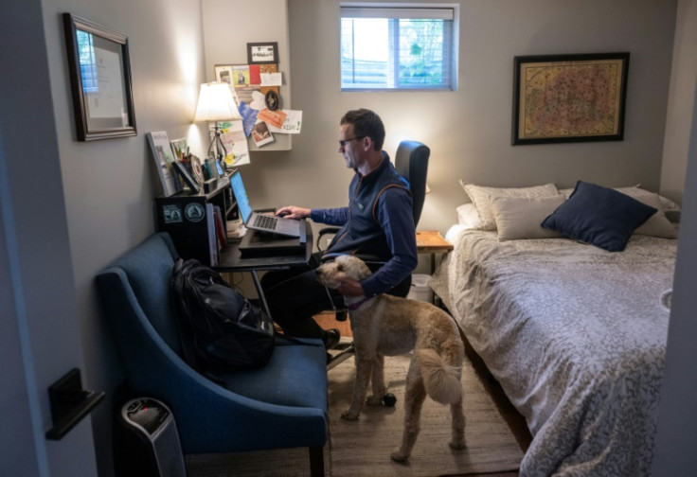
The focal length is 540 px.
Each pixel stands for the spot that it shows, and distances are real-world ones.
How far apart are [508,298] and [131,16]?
199cm

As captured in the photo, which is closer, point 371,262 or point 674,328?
point 674,328

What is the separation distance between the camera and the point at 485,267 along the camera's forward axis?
2.92m

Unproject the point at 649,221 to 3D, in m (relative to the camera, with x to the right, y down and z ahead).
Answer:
(1.86, -0.10, 3.33)

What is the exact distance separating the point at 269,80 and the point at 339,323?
1.64m

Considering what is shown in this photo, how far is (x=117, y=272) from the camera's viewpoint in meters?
1.62

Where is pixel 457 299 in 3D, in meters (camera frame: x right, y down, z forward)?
(0.65, 0.36, 3.19)

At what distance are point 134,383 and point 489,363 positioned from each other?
1685mm

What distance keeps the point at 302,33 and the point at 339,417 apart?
7.99 feet

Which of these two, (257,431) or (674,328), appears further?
(257,431)

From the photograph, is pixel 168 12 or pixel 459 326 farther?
pixel 459 326

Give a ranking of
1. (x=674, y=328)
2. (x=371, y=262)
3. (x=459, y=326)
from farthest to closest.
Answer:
(x=459, y=326), (x=371, y=262), (x=674, y=328)

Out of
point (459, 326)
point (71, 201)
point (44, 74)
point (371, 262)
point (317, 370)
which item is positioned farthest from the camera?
point (459, 326)

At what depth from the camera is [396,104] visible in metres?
3.68

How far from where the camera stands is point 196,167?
99.0 inches

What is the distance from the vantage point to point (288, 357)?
2.02 m

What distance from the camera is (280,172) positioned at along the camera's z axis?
3697 mm

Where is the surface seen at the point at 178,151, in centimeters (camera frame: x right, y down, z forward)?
(-78, -40, 247)

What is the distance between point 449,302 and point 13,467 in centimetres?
287

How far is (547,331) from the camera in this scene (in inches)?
83.3

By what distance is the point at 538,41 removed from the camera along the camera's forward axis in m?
3.71

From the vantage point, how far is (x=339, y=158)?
3707 millimetres

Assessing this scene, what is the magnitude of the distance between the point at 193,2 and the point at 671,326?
298 cm
